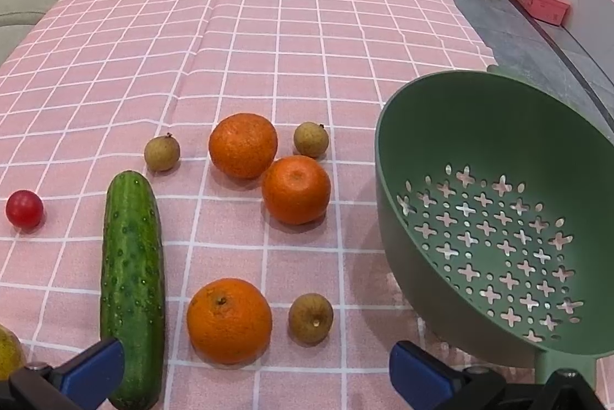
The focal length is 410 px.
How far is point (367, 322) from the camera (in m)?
0.229
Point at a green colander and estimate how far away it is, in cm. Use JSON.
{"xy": [523, 216], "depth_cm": 26.5}
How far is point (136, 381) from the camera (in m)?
0.187
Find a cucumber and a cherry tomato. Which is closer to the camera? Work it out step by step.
Cucumber: at (132, 287), depth ≈ 20.7 cm
Cherry tomato: at (23, 208), depth ≈ 26.0 cm
Compare the depths: 20.7 < 26.0
Answer: cucumber
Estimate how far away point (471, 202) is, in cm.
27.4
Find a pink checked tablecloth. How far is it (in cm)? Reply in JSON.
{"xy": [264, 12], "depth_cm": 44.1}
